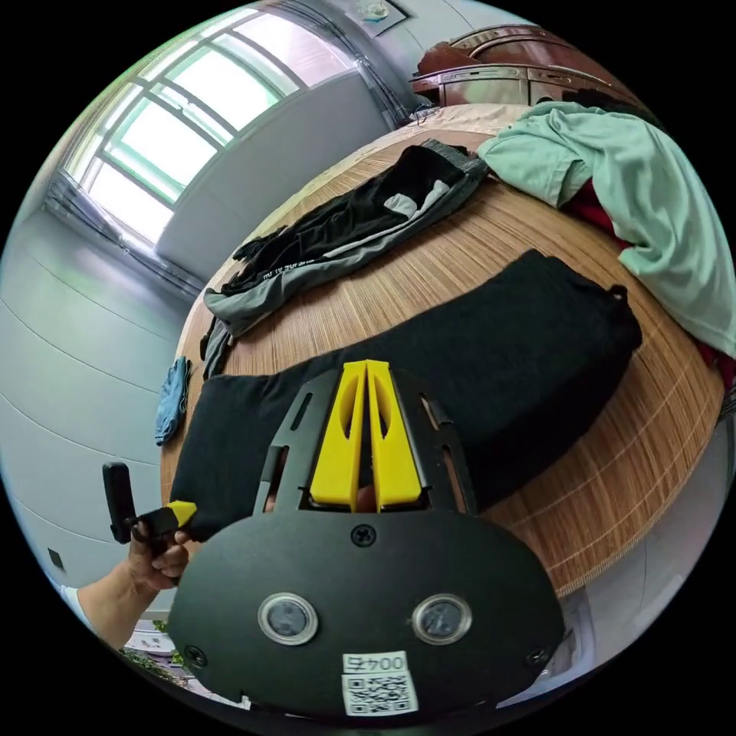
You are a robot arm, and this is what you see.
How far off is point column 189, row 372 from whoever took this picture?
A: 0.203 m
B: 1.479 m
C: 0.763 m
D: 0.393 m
C
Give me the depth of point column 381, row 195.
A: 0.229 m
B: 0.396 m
B
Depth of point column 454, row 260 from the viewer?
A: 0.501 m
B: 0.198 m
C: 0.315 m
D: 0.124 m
C
